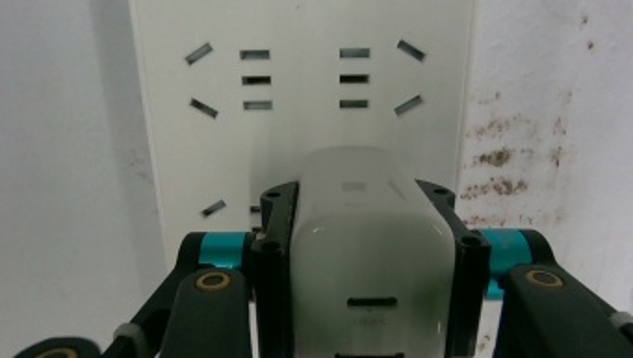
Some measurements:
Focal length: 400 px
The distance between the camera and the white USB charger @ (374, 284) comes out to 7.2 cm.
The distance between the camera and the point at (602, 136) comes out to 13.8 cm.
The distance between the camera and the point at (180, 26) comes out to 10.1 cm.
